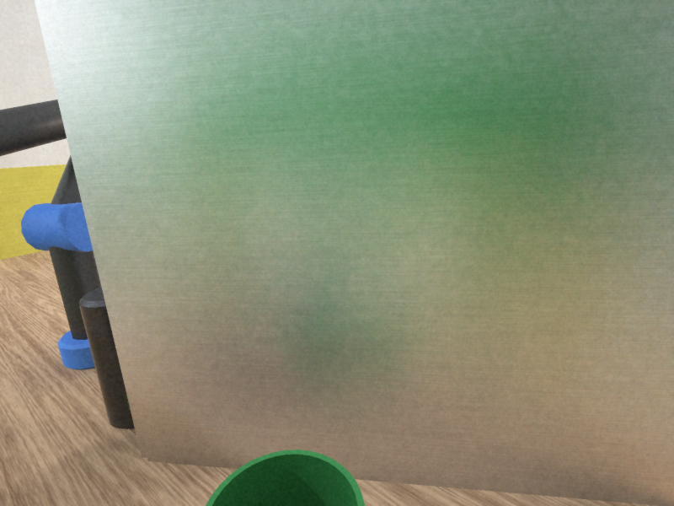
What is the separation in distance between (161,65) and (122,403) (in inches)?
11.76

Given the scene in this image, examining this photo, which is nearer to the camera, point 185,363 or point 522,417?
point 522,417

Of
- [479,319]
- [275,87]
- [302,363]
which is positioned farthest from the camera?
[302,363]

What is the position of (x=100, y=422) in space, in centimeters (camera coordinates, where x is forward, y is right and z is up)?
(37.9, -23.6, -16.9)

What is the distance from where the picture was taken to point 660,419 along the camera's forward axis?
0.250 meters

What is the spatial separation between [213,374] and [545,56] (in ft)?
0.984

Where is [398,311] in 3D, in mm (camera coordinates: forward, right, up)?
(256, 41, -39)

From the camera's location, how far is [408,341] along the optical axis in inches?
10.27

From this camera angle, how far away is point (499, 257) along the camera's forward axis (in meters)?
0.236

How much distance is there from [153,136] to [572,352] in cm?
30.5

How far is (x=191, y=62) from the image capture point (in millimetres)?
230

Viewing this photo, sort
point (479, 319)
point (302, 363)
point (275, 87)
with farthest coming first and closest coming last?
point (302, 363)
point (479, 319)
point (275, 87)

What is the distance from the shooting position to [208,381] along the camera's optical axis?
295 mm

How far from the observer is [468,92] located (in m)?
0.212

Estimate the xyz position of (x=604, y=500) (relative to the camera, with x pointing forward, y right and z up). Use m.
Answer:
(0.274, 0.193, -0.178)

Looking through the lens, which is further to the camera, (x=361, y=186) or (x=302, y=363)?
(x=302, y=363)

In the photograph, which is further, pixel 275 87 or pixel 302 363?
pixel 302 363

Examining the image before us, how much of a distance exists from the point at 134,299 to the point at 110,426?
0.177 metres

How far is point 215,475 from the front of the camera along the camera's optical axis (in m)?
0.311

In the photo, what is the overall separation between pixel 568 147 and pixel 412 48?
103 millimetres

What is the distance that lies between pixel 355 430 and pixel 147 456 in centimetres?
18.7

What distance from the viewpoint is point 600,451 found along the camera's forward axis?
0.263 m

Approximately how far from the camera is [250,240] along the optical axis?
257 mm
